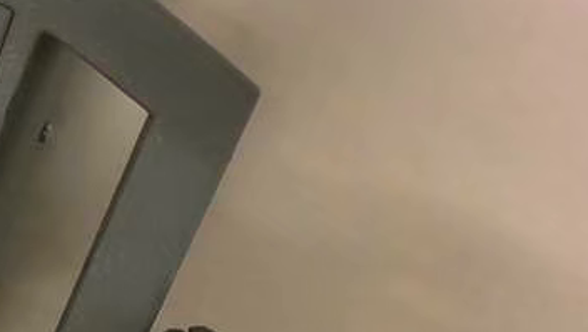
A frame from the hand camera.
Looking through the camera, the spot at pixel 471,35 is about 21.7 cm away.
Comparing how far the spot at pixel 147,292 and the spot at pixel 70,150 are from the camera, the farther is the spot at pixel 70,150.
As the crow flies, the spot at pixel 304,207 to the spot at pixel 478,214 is 5.2 cm.
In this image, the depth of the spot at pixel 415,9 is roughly 21.3 cm.
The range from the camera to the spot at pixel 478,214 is 22.7 cm.
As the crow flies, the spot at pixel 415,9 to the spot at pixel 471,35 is 1.8 cm.
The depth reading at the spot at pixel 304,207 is 21.7 cm.
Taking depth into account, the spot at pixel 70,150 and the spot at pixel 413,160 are 10.0 cm apart.
